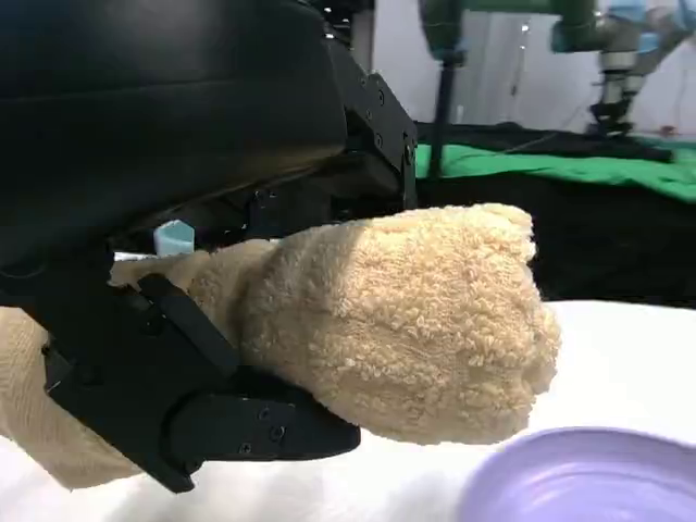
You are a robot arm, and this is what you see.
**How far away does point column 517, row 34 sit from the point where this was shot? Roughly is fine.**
About 168 centimeters

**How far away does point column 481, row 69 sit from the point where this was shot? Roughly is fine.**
About 175 centimeters

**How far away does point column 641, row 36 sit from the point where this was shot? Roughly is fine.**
About 97 centimeters

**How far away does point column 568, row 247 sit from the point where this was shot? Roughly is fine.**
About 71 centimeters

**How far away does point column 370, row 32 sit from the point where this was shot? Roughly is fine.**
About 182 centimeters

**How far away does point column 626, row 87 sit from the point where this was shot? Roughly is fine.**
About 102 centimeters

